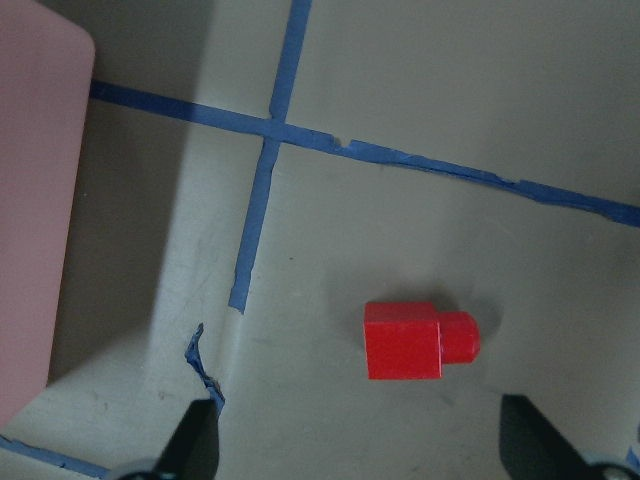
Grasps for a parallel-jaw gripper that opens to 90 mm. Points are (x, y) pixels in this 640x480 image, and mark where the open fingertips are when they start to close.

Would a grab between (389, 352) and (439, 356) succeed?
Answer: No

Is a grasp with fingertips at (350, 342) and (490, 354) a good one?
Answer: Yes

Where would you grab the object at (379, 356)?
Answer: [[405, 268], [421, 392]]

